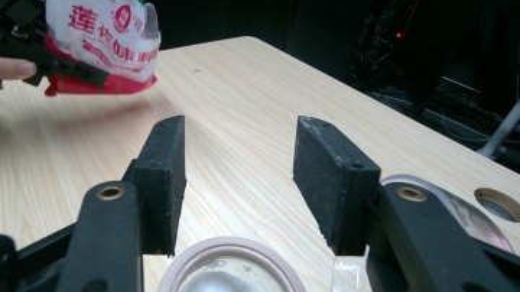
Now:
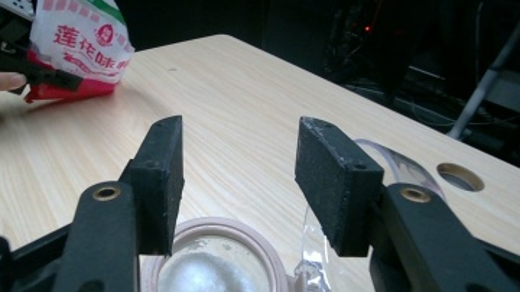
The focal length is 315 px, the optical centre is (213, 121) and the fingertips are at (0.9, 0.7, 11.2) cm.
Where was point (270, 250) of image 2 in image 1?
[289, 271]
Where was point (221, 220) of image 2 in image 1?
[243, 241]
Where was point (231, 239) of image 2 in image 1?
[253, 261]
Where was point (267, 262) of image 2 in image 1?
[287, 284]
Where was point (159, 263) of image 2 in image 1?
[177, 283]
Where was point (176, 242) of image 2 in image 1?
[196, 260]
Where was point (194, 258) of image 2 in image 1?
[212, 277]
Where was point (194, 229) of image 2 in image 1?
[215, 249]
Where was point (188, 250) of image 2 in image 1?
[206, 269]
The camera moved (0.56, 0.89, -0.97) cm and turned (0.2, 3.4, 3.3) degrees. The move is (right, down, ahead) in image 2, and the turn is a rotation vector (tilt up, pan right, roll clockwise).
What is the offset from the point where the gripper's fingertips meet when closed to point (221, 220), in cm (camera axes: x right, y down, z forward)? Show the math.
Match in image 1: (243, 241)
Lens distortion: small
Corrected for the turn = (243, 241) rotated by (-0.2, -3.4, -3.3) degrees = (231, 240)
Disparity in y = 240 - 220 = 20 px
Pixels from centre = 240 - 121 = 119 px
Depth = (focal length · move down - pixels from centre · move ahead) / disparity = (315 · 0.89 - 119 · (-0.97)) / 20 = (280.35 - (-115.43)) / 20 = 395.78 / 20 = 19.8 cm
Right of the camera = (x - centre x) · depth / focal length = (221 - 213) · 19.8 / 315 = 0.5 cm
Down from the camera = (y - centre y) · depth / focal length = (220 - 121) · 19.8 / 315 = 6.2 cm
Offset = (right, down, depth) - fingertips = (0.5, 6.2, 19.8) - (0.9, 0.7, 11.2) = (-0.4, 5.5, 8.6) cm
Between the fingers? no
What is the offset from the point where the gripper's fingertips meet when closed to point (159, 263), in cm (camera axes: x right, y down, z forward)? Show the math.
Match in image 1: (177, 283)
Lens distortion: small
Corrected for the turn = (177, 283) rotated by (-0.2, -3.4, -3.3) degrees = (167, 288)
Disparity in y = 288 - 263 = 25 px
Pixels from centre = 288 - 121 = 167 px
Depth = (focal length · move down - pixels from centre · move ahead) / disparity = (315 · 0.89 - 167 · (-0.97)) / 25 = (280.35 - (-161.99)) / 25 = 442.34 / 25 = 17.7 cm
Right of the camera = (x - centre x) · depth / focal length = (159 - 213) · 17.7 / 315 = -3.0 cm
Down from the camera = (y - centre y) · depth / focal length = (263 - 121) · 17.7 / 315 = 8.0 cm
Offset = (right, down, depth) - fingertips = (-3.0, 8.0, 17.7) - (0.9, 0.7, 11.2) = (-3.9, 7.3, 6.5) cm
Between the fingers? no
